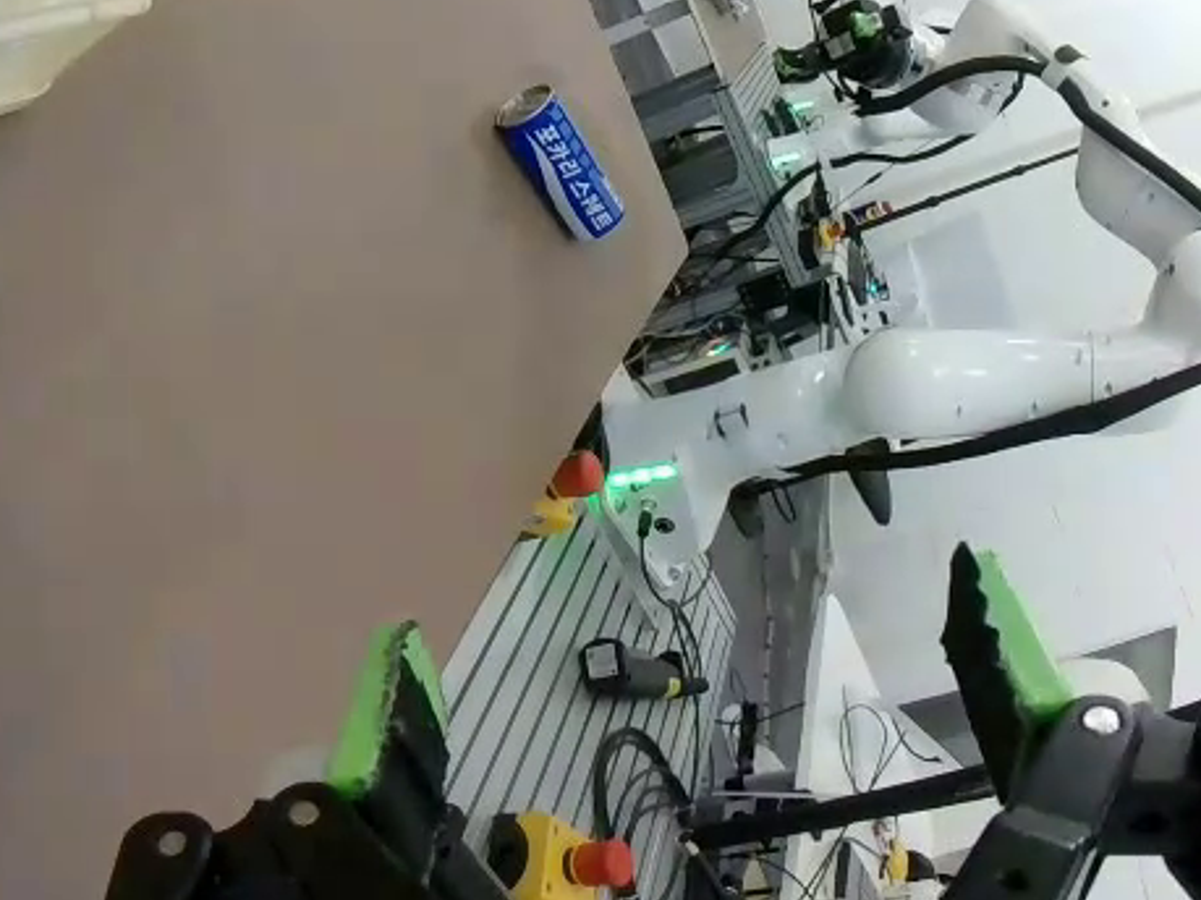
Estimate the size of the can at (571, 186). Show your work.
True span ~ 13.9 cm
Opposite edges: (517, 95), (601, 236)
Span in pixels = sqrt((601 - 517)**2 + (236 - 95)**2) = 164 px
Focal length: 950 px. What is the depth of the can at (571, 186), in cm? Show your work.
Depth = focal length * true span / span in pixels = 950 * 13.9 / 164 = 80.5 cm
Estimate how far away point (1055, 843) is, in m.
0.080
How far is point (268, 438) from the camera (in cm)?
40.6
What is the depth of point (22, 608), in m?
0.258
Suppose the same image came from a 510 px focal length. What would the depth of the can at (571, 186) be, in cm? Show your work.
Depth = focal length * true span / span in pixels = 510 * 13.9 / 164 = 43.2 cm
